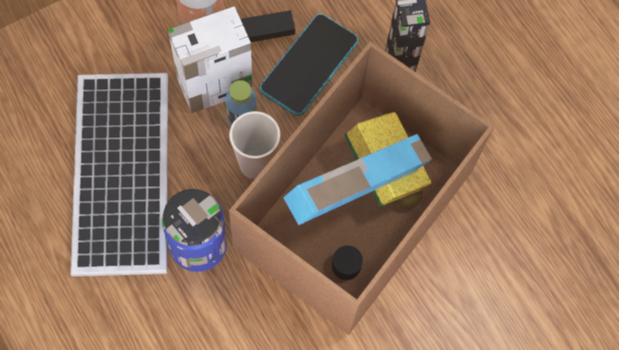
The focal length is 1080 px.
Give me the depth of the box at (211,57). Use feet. 4.7ft.
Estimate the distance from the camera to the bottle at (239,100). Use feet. 4.9ft.
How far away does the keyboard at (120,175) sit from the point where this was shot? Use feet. 5.0ft.
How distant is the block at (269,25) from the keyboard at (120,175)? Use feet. 1.0ft.
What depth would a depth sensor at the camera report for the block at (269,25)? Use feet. 5.3ft.
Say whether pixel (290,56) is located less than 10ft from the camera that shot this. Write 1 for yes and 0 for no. 1
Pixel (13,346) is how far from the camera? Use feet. 4.8ft.
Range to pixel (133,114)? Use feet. 5.1ft.
